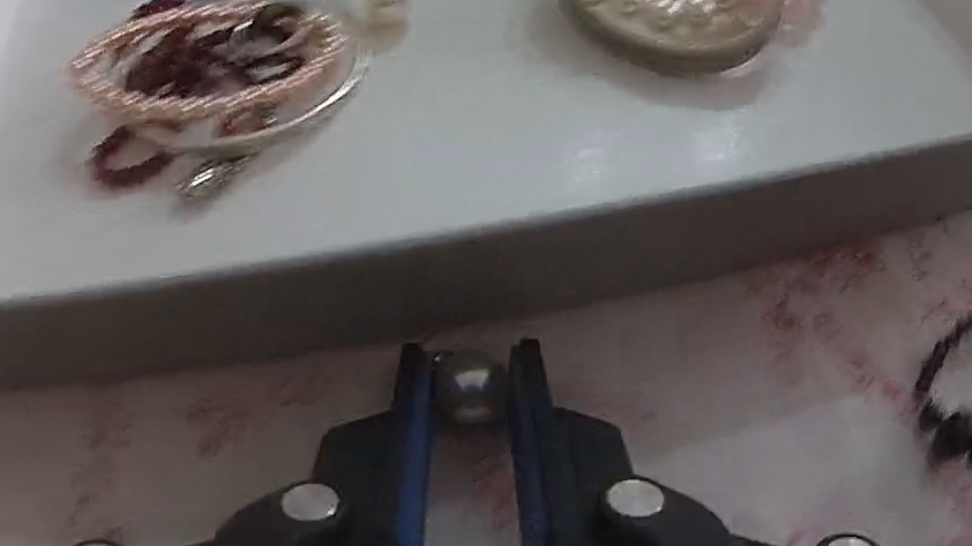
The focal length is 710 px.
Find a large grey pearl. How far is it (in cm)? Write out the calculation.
Location: (470, 386)
Opposite edges: (469, 351), (469, 425)
Size in pixels = 425 − 351 = 74 px
True size ≈ 1.3 cm
Depth = focal length × true size ÷ size in pixels = 710 × 1.3 ÷ 74 = 12.5 cm
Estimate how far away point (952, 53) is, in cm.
18.8
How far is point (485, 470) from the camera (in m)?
0.118
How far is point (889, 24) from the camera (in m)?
0.196
